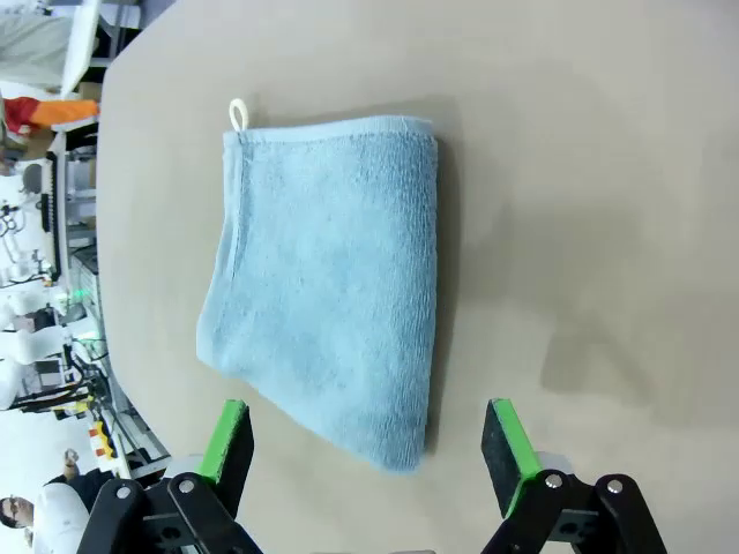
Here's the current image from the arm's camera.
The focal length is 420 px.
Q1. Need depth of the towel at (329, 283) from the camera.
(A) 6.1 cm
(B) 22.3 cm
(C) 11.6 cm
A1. (B)

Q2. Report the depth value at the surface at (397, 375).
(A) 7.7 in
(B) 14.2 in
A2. (A)

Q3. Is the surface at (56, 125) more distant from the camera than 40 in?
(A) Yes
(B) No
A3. (A)

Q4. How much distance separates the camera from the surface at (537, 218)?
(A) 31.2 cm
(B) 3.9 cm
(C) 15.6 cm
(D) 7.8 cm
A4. (C)

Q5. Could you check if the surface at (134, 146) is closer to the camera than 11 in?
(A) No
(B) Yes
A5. (A)

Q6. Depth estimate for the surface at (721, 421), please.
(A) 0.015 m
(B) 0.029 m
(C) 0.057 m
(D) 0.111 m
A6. (D)

